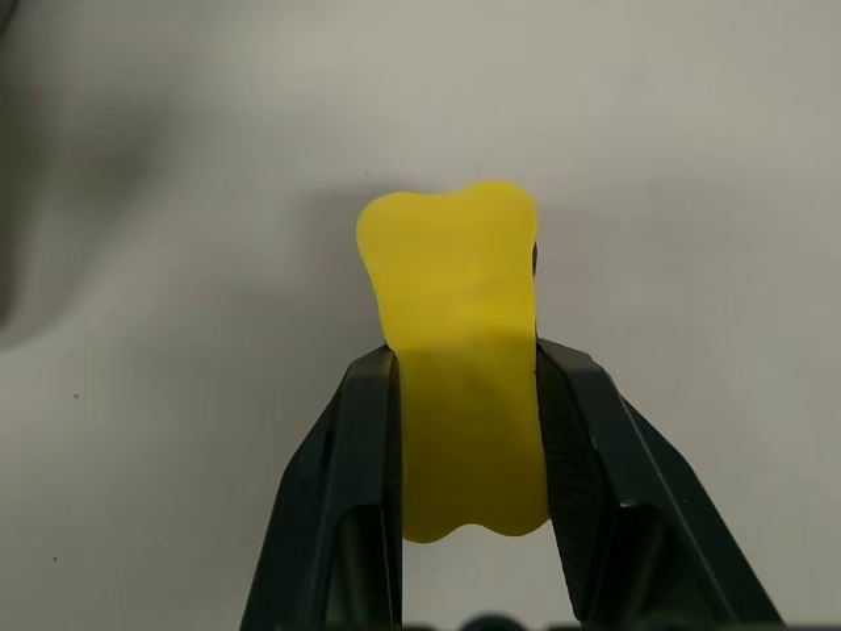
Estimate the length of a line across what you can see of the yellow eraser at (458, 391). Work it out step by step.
Physical size ≈ 5.9 cm
Edges: (444, 195), (468, 523)
Size in the image = √((468 − 444)² + (523 − 195)²) = 329 px
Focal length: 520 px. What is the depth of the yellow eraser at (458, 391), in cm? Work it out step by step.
Depth = focal length × physical size ÷ size in the image = 520 × 5.9 ÷ 329 = 9.3 cm
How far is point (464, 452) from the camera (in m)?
0.09
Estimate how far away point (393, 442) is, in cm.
7.1
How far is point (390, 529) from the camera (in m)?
0.06
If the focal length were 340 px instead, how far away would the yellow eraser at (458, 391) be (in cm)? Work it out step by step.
Depth = focal length × physical size ÷ size in the image = 340 × 5.9 ÷ 329 = 6.1 cm
